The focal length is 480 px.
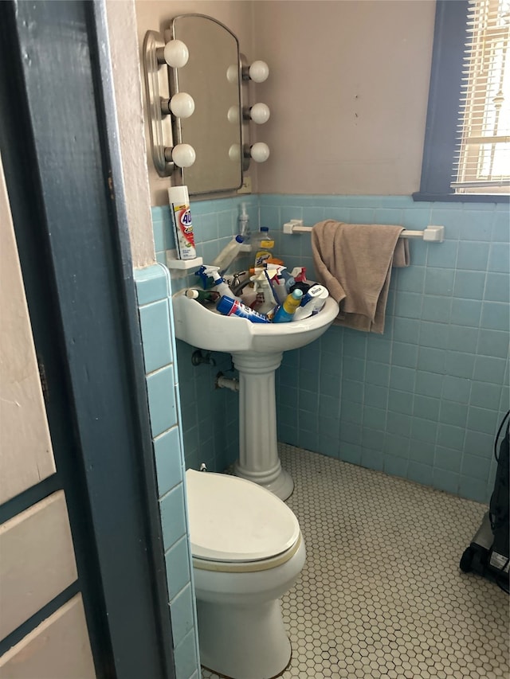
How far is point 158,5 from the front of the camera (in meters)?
1.50

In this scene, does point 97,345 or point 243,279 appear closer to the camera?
point 97,345

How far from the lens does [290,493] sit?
205 cm

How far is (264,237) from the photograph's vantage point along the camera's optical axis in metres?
2.05

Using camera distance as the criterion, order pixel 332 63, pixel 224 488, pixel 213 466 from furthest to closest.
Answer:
pixel 213 466 → pixel 332 63 → pixel 224 488

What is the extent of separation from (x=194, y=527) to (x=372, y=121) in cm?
153

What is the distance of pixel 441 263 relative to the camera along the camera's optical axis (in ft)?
5.87

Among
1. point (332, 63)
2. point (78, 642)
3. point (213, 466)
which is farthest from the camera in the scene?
point (213, 466)

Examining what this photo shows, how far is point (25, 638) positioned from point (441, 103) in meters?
1.84

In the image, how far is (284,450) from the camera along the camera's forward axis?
7.75 ft

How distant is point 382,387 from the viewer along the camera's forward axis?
2.06 m

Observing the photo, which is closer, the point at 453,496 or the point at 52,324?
the point at 52,324

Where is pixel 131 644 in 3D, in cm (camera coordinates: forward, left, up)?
(68, 17, -43)

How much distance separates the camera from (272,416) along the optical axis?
1.96 metres

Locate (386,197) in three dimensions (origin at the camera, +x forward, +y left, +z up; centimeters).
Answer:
(183, -50, 54)

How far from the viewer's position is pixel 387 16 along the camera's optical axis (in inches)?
65.7

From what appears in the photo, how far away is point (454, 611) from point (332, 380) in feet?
3.21

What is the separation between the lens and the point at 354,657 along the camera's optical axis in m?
1.39

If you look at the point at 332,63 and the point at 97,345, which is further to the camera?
the point at 332,63

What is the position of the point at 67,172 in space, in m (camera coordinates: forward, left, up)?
(0.48, 0.18, 0.16)

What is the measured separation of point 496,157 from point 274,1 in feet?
3.35

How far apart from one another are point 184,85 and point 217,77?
19 centimetres

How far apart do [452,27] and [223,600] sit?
6.13 ft
